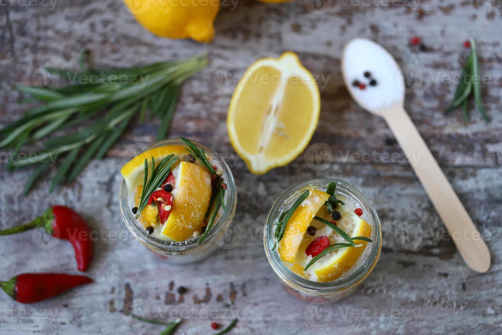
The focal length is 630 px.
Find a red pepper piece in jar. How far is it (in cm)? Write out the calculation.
Location: (165, 209)
Edge pixels: (161, 224), (169, 192)
Span in the image = sqrt((169 - 161)^2 + (224 - 192)^2) = 33 px
True span: about 1.7 cm
Depth = focal length * true span / span in the image = 630 * 1.7 / 33 = 32.5 cm
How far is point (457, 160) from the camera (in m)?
0.400
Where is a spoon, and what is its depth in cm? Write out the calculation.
Location: (409, 141)
Edge pixels: (353, 40), (486, 271)
Span in the image = sqrt((486 - 353)^2 + (271 - 40)^2) = 267 px
True span: about 16.8 cm
Depth = focal length * true span / span in the image = 630 * 16.8 / 267 = 39.6 cm
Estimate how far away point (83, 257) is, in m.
0.383
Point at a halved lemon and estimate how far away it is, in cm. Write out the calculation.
Location: (273, 112)
Edge pixels: (255, 174), (291, 52)
Span in the image = sqrt((291 - 255)^2 + (174 - 52)^2) = 127 px
True span: about 7.7 cm
Depth = focal length * true span / span in the image = 630 * 7.7 / 127 = 38.2 cm
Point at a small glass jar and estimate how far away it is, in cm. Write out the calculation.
Location: (189, 245)
Edge pixels: (150, 250), (230, 172)
Span in the image = sqrt((230 - 150)^2 + (250 - 172)^2) = 112 px
True span: about 6.1 cm
Depth = focal length * true span / span in the image = 630 * 6.1 / 112 = 34.3 cm
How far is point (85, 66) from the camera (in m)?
0.416
